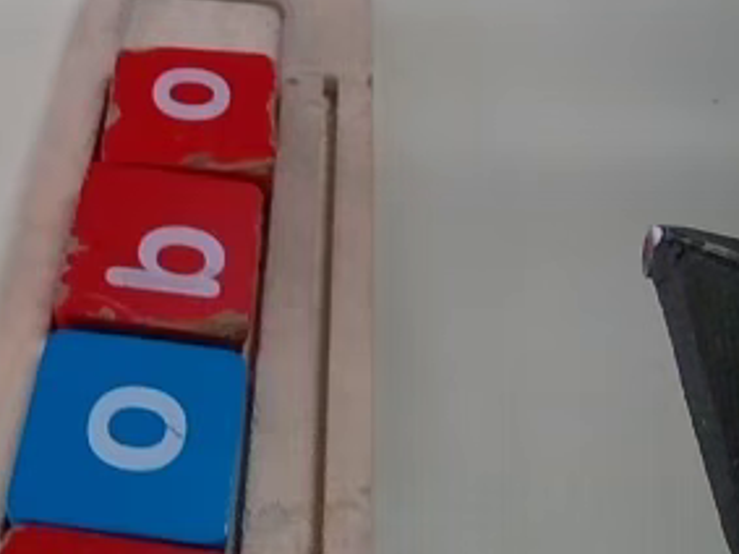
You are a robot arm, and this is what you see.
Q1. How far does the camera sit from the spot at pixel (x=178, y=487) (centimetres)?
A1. 14.5

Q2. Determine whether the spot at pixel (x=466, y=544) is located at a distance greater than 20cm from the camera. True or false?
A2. False.

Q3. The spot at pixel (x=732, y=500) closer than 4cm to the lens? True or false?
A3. False.

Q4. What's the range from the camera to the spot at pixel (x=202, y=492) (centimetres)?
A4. 14.6

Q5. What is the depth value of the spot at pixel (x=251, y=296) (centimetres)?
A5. 16.7

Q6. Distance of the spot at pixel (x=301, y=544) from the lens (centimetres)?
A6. 14.9

